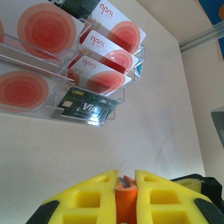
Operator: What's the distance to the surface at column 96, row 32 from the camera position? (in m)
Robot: 0.200
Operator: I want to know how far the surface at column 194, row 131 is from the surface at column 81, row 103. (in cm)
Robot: 49.4
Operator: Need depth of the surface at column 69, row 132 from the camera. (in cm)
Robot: 25.5
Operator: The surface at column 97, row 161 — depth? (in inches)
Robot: 10.9
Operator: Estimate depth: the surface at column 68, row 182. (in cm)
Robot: 23.6
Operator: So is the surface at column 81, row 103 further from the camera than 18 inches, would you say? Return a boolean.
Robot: False
